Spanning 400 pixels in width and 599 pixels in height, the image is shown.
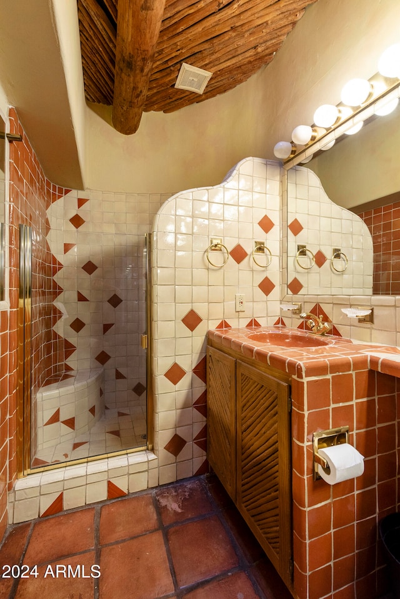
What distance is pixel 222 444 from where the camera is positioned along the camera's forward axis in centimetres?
130

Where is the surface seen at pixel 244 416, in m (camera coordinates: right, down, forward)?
(0.19, 0.50, 1.09)

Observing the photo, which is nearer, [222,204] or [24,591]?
[24,591]

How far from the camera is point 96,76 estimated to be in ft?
6.06

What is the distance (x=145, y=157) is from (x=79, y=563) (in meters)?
2.71

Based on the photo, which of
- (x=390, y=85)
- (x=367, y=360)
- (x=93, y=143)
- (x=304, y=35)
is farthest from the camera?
(x=93, y=143)

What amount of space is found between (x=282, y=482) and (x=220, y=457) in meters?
0.55

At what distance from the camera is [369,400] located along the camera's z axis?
86 centimetres

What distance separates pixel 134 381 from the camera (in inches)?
93.9

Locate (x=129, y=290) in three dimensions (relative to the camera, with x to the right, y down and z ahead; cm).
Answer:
(-67, -8, 240)

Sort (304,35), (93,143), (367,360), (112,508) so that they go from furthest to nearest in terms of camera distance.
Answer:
(93,143) > (304,35) > (112,508) > (367,360)

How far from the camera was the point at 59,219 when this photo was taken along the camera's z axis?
2170 mm

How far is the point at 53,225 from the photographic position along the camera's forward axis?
7.05 feet

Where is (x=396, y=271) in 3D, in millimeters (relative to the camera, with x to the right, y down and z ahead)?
(814, -116, 1048)

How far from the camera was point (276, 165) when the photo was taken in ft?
5.61

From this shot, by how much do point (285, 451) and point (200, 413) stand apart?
77 cm

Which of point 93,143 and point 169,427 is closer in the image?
point 169,427

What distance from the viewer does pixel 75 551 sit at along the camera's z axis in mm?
1062

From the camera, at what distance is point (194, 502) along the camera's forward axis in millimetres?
1320

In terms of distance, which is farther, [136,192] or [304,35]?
[136,192]

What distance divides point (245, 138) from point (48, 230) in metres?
1.85

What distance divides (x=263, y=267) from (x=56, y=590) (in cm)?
175

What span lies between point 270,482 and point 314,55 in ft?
7.29
